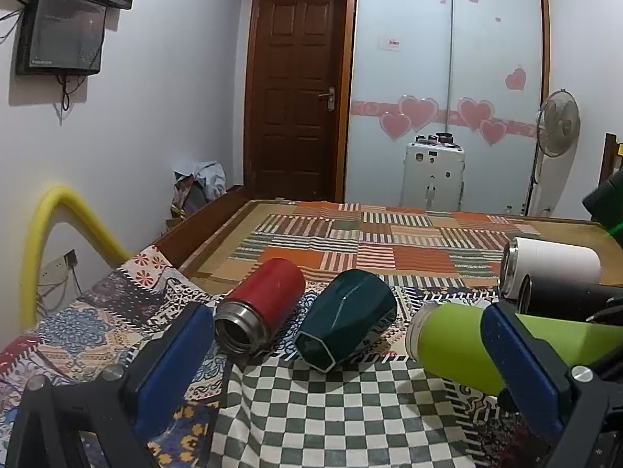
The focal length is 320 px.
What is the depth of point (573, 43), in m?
1.58
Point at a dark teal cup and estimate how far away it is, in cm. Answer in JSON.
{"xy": [352, 313], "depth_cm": 26.2}
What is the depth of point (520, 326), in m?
0.09
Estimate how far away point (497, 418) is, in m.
0.20
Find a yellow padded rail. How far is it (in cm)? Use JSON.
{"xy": [107, 242], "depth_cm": 109.0}
